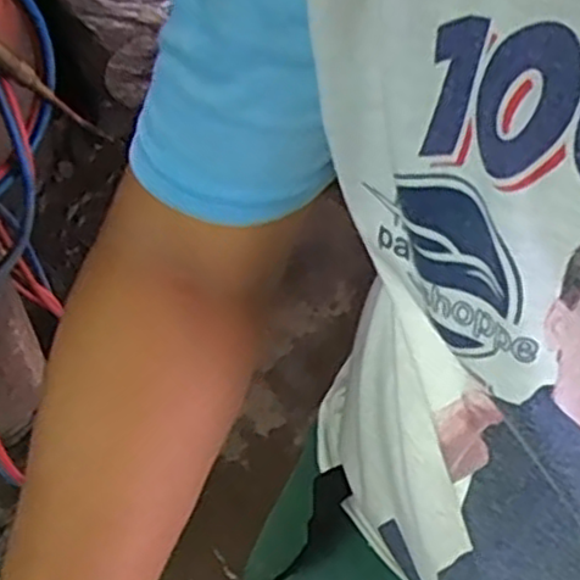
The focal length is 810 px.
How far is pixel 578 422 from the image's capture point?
0.940ft

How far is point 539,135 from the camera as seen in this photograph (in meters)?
0.24

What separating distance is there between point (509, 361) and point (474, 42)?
107 mm

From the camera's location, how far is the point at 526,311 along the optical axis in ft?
0.88

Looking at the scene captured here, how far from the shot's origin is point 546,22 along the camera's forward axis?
0.22m

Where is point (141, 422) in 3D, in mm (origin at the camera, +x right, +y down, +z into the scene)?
(-64, 58, 344)

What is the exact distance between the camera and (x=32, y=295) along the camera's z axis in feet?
4.27

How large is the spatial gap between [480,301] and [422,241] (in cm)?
2.9

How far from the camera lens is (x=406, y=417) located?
0.39 meters

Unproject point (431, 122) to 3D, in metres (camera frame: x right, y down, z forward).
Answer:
(0.043, -0.051, 0.260)

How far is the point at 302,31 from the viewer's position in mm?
267

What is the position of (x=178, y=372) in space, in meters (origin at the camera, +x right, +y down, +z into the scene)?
(-0.050, 0.037, 0.354)

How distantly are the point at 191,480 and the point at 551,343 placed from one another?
17.0 cm

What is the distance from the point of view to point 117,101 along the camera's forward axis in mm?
1534

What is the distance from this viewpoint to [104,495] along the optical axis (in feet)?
1.08
